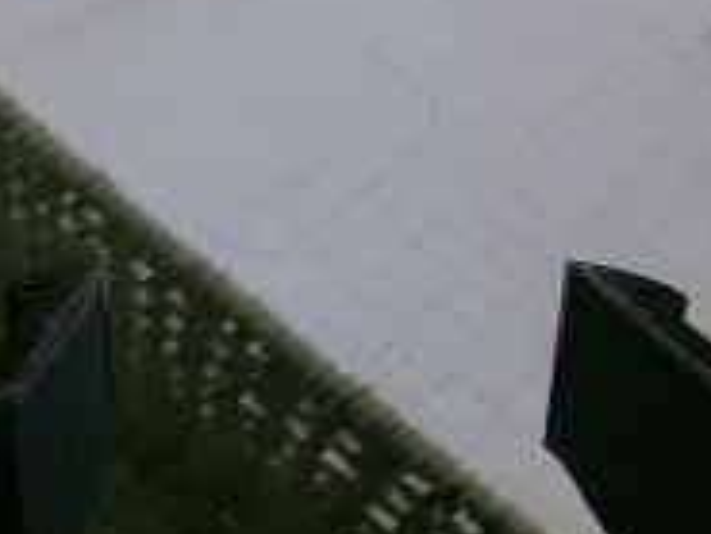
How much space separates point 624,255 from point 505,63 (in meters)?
0.130

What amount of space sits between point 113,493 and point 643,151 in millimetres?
306

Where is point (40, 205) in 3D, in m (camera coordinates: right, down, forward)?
(-0.082, -0.016, 0.209)

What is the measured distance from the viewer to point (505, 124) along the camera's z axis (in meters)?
0.419

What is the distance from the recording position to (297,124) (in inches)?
15.29

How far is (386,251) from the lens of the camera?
35.3cm

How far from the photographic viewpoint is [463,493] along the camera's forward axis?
0.168 metres

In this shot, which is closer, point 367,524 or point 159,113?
point 367,524

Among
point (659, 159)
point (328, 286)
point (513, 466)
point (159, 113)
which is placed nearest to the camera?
point (513, 466)

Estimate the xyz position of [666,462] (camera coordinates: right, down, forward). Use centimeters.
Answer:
(3.0, 1.9, 8.5)

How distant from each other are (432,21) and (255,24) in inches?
3.89

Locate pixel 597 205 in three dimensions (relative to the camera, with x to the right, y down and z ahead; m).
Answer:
(0.109, -0.028, 0.398)

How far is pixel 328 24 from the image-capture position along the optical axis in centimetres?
43.9

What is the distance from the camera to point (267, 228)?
347 mm

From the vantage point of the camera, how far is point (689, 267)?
38.6 cm

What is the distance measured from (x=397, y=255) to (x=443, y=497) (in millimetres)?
190

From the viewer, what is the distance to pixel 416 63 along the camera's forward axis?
435 mm

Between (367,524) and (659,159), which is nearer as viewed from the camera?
(367,524)

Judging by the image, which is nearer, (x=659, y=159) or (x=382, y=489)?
(x=382, y=489)

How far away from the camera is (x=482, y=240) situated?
0.368m

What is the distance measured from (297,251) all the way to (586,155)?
0.528 feet

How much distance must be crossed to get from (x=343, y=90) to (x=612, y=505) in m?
0.337

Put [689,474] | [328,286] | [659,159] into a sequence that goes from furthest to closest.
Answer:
[659,159] → [328,286] → [689,474]
